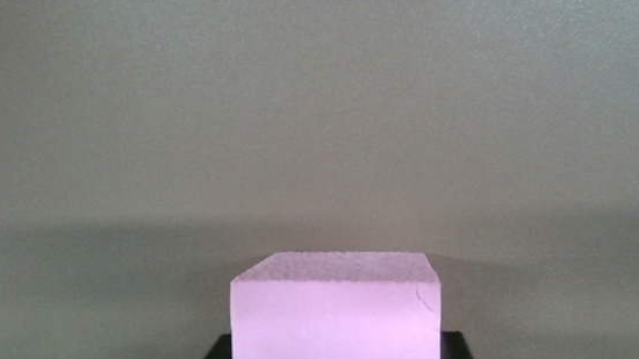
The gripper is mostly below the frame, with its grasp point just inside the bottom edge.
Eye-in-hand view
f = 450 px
jaw tip to the pink block distance: 4.3 centimeters
